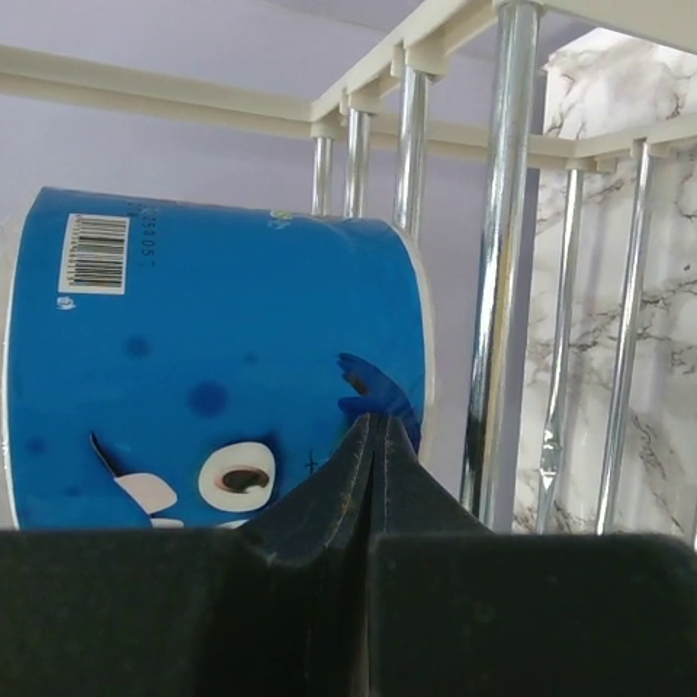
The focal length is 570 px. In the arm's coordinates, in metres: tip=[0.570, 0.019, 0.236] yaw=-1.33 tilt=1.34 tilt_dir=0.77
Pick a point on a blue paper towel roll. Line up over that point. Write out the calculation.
Blue paper towel roll: pixel (198, 349)
Going straight down, the gripper lands at: (378, 426)
Error right in the image ~ 0.008 m, after correcting for the viewing angle (in raw pixels, the point is left of the landing spot)
Error up in the image ~ 0.017 m
Image right, in the arm's axes = (cos(yaw), sin(yaw)) = (cos(-1.33), sin(-1.33)) = (0.238, -0.971)
Image up, in the arm's axes = (-sin(yaw), cos(yaw)) = (0.971, 0.238)
Move = error right * image right + error up * image up = 0.008 * (0.238, -0.971) + 0.017 * (0.971, 0.238) = (0.018, -0.004) m
Goal = tip + move = (0.570, 0.019) + (0.018, -0.004) = (0.588, 0.015) m
Length of the move = sqrt(0.018**2 + (-0.004)**2) = 0.018 m
Lined up before the move (within 0.02 m)? 0.018 < 0.02, so yes
